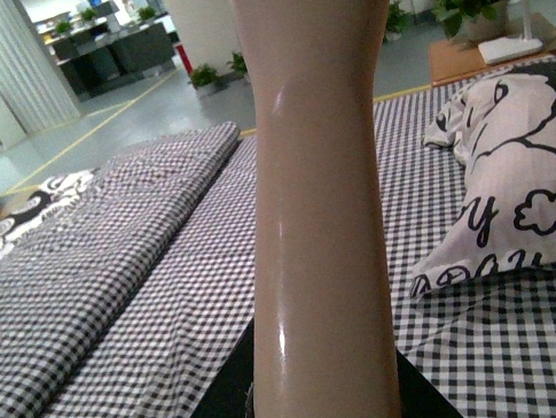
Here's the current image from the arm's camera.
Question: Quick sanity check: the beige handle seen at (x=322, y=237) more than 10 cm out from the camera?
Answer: no

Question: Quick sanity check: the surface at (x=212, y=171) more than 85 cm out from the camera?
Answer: yes

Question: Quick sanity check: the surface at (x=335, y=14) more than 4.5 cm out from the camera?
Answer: yes

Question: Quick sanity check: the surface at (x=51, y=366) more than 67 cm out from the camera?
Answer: yes

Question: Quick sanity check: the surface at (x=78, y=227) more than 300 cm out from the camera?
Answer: no

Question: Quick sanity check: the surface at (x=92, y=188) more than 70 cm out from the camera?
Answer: yes

